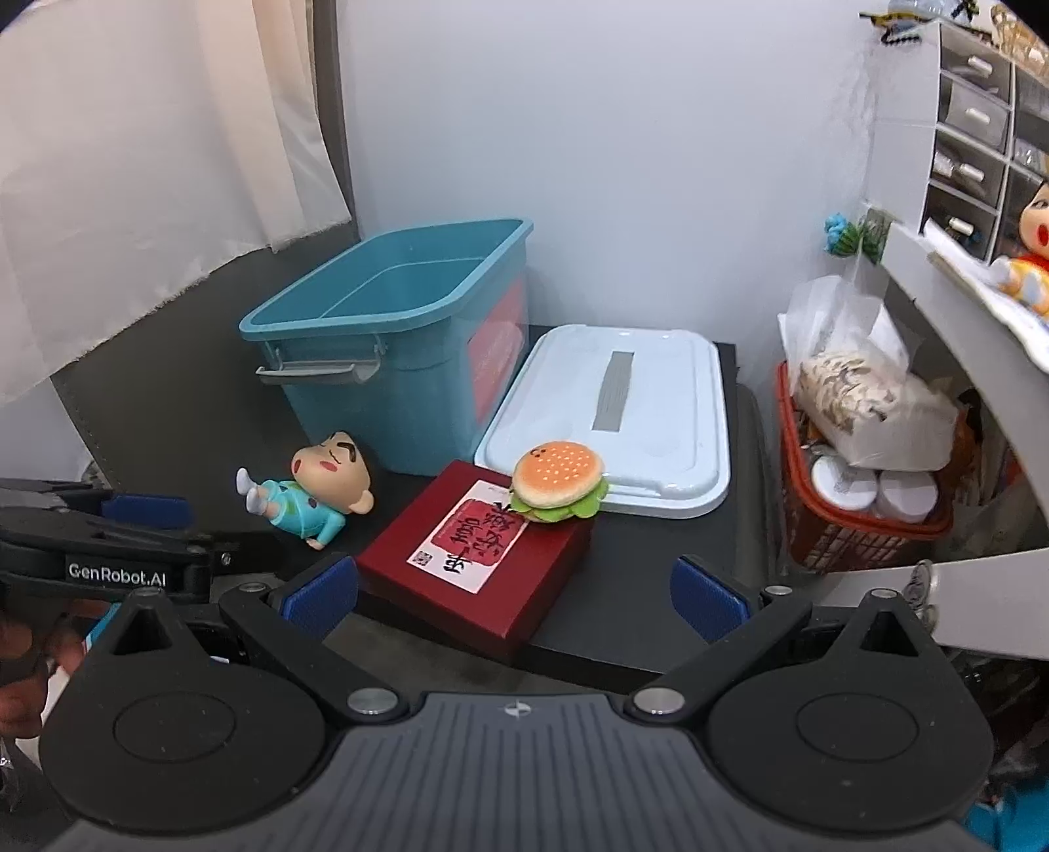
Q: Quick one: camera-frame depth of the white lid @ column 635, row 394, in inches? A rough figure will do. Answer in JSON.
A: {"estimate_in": 17}
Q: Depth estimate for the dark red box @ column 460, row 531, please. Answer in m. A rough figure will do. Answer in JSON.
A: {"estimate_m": 0.29}
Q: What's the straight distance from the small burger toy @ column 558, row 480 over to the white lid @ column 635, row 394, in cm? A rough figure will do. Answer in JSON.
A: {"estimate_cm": 18}
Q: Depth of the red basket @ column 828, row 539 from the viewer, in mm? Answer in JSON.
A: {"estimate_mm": 295}
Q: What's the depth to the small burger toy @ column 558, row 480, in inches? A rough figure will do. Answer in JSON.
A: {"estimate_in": 11}
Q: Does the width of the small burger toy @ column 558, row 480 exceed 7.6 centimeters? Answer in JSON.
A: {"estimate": false}
